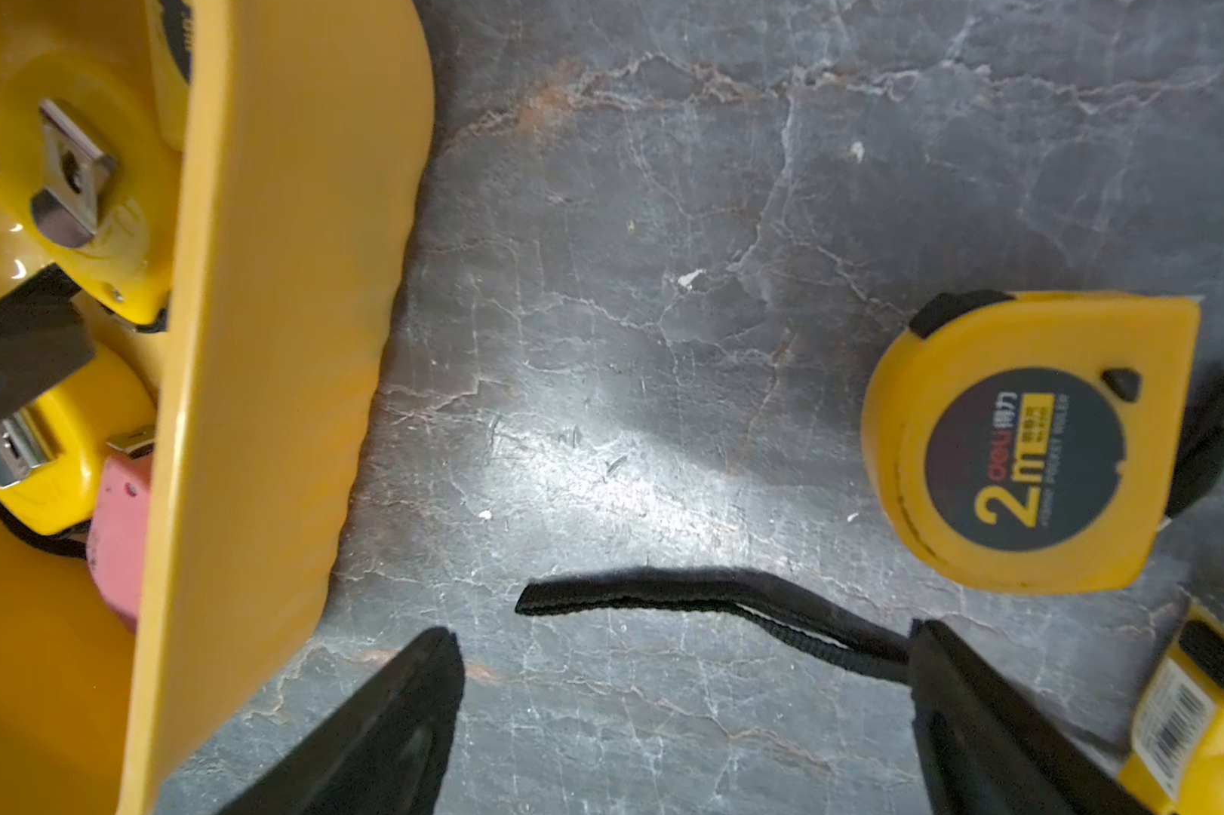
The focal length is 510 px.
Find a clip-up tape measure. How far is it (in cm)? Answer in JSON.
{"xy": [1029, 391], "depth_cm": 9.6}
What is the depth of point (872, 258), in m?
0.122
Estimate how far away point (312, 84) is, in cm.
9.0
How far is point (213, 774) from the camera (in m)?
0.217
